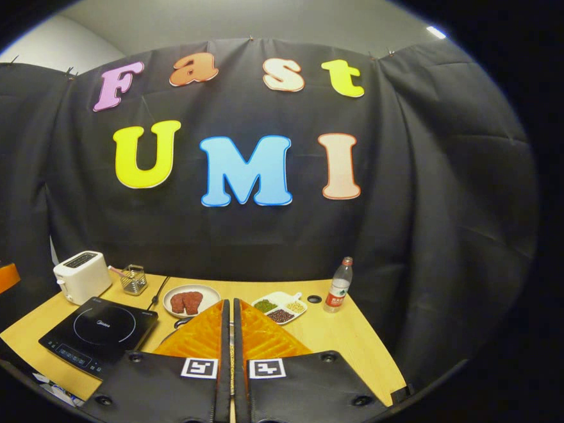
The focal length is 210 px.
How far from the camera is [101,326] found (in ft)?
0.998

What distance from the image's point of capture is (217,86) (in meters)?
0.683

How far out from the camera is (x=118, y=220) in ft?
2.296

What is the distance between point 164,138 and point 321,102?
2.244ft

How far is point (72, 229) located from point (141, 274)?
48.7 cm

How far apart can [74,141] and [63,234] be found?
21.52 inches

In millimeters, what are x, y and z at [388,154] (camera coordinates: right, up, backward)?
(496, 285, -812)

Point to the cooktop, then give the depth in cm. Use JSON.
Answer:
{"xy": [98, 333], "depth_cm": 27.3}

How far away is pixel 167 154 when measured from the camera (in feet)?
2.270

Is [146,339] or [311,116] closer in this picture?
[146,339]

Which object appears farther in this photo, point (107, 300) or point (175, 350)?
point (107, 300)

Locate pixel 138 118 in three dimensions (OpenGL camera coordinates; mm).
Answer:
(-587, 470, -637)

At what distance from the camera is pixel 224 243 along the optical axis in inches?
31.77

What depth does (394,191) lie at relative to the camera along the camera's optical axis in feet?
2.743

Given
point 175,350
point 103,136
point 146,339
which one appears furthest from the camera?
point 103,136

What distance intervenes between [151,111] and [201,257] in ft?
2.512

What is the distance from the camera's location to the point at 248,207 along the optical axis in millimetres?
796

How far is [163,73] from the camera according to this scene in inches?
24.29
